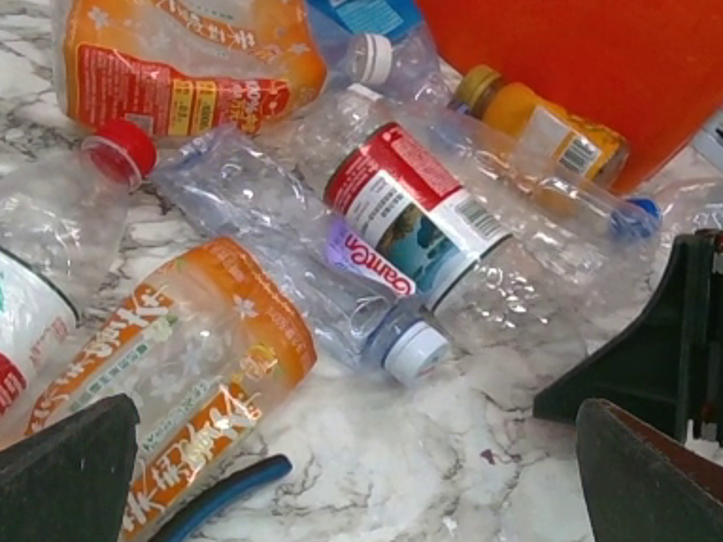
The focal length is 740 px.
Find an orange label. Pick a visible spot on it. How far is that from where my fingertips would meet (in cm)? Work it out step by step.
Where the fingertips would meet: pixel (355, 417), depth ≈ 14.9 cm
Orange label: pixel (129, 16), depth ≈ 37.8 cm
Forward = object depth - fingertip depth = 37.8 - 14.9 = 22.9 cm
Right of the fingertips ≈ -12.7 cm
Down from the fingertips ≈ -17.7 cm
Total distance = sqrt(forward^2 + right^2 + down^2) = sqrt(22.9^2 + (-12.7)^2 + (-17.7)^2) = 31.6 cm
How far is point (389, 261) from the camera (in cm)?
39.6
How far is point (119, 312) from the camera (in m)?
0.32
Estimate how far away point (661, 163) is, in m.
0.53
